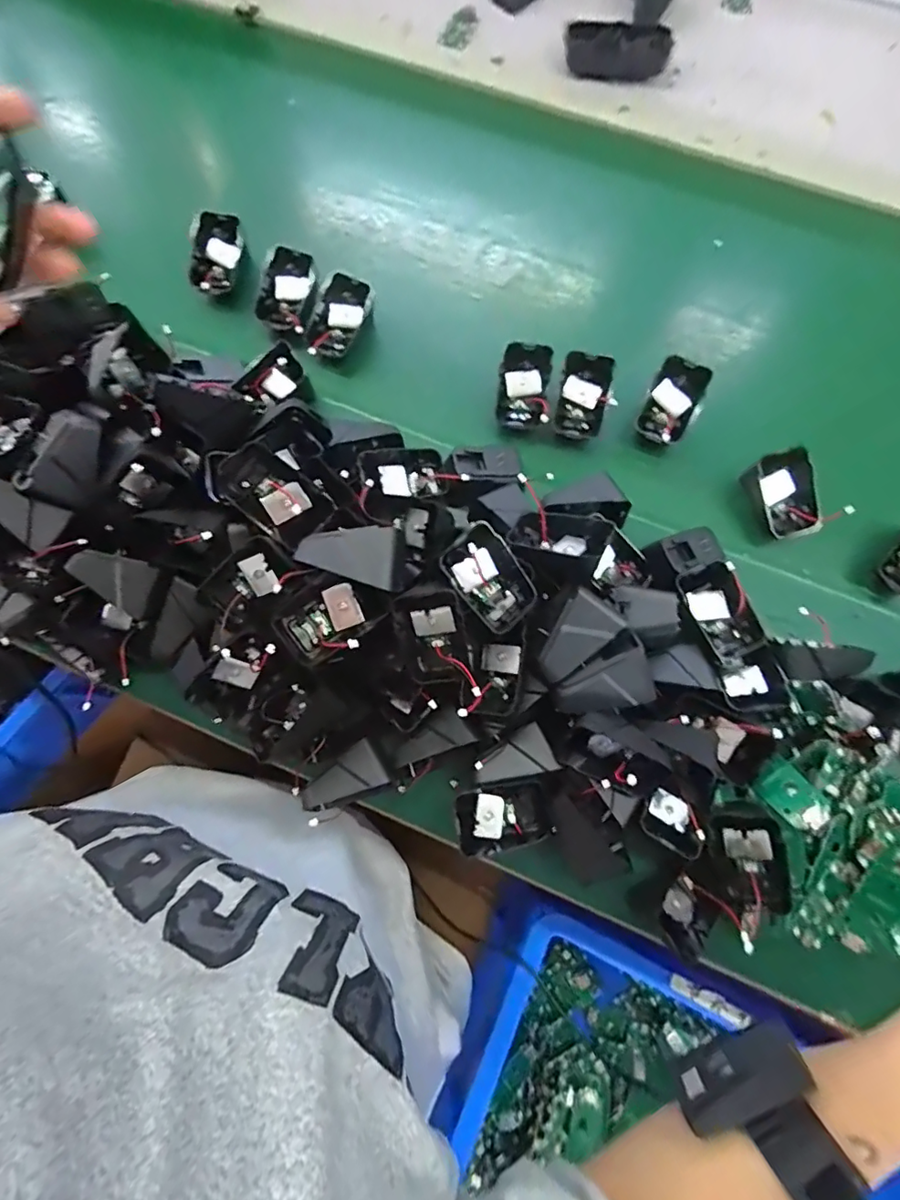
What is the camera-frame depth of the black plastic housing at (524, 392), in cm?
45.5
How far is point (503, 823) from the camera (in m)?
0.367
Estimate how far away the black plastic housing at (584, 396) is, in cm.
45.2
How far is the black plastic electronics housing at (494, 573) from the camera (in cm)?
34.9
